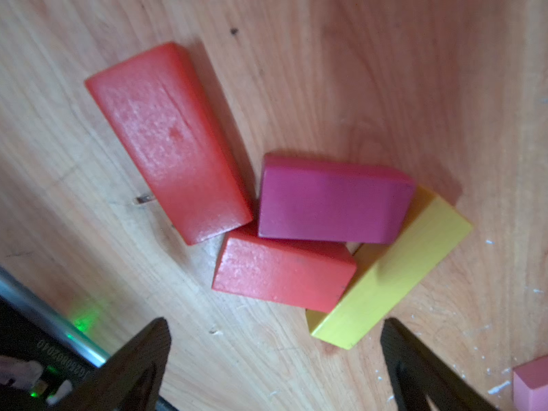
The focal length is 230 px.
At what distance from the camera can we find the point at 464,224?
0.102m

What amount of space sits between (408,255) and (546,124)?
0.080 m

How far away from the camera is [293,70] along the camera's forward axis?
81mm

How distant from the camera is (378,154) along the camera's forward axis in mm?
99

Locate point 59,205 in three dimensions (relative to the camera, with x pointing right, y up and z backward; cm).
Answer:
(-8.7, 0.0, -9.3)

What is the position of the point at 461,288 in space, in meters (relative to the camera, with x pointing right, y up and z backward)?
(0.113, -0.047, -0.140)

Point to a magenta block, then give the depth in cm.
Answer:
[329, 199], 9.1 cm

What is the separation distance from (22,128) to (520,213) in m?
0.223

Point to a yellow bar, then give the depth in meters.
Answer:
(394, 278), 0.113 meters

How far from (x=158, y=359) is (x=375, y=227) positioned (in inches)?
3.94

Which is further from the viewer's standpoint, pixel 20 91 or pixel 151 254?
pixel 151 254

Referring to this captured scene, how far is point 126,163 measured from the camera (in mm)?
89

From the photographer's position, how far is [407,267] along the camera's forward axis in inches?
4.36

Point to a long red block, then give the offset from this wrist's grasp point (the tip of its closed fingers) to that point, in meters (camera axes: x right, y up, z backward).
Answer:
[170, 142], offset (-0.034, 0.067, 0.021)

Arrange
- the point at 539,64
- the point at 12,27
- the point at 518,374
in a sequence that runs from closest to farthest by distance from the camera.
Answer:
the point at 12,27, the point at 539,64, the point at 518,374

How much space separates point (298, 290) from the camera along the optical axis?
0.108 m

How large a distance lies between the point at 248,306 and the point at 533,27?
6.45 inches

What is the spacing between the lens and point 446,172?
0.106m

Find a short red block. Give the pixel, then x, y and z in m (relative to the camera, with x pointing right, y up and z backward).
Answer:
(283, 278), at (0.004, -0.030, -0.104)

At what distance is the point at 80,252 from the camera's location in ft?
0.339

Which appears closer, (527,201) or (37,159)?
(37,159)
